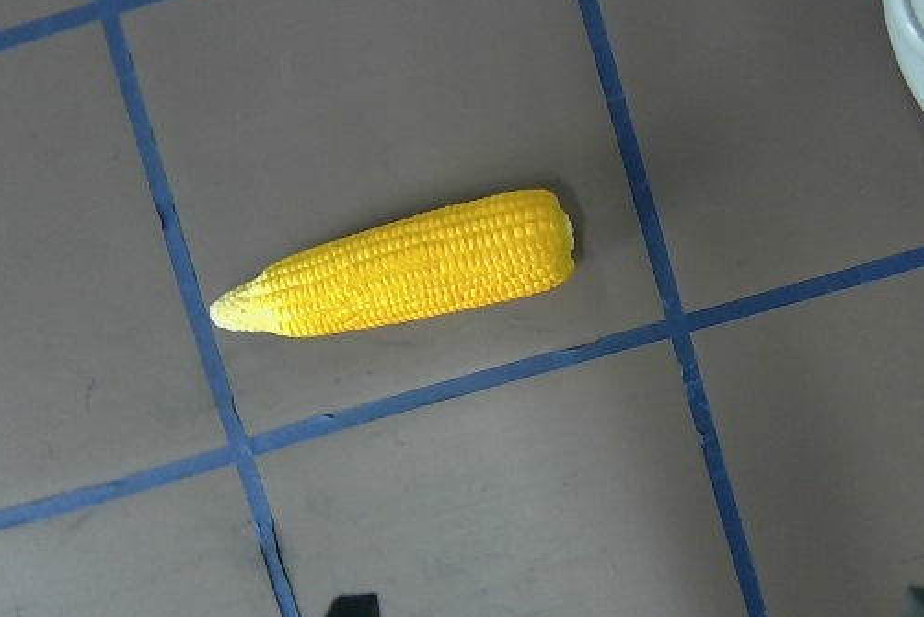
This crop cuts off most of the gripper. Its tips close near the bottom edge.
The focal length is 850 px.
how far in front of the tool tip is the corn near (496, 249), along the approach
24.5 cm
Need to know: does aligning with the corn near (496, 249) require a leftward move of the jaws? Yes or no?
yes
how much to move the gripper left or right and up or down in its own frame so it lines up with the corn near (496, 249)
left: 4.6 cm, then up: 5.7 cm
